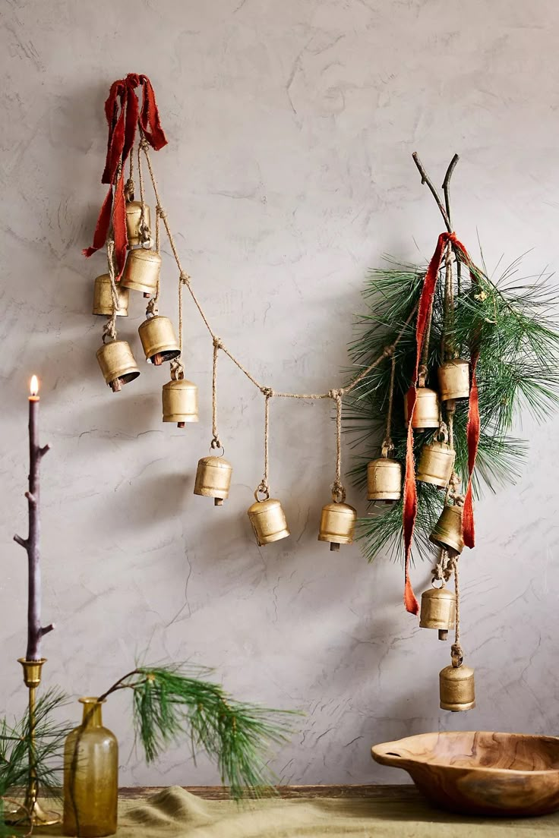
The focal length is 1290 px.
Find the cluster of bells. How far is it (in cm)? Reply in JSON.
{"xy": [150, 329], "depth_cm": 161.0}
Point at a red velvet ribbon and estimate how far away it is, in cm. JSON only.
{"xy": [410, 413], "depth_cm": 159.9}
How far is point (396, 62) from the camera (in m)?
1.715
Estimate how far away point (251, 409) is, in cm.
168.9
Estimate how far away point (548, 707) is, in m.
1.702
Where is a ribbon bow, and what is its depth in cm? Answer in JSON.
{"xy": [120, 152], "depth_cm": 162.3}
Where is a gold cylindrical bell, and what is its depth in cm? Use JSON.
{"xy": [450, 530], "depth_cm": 161.1}
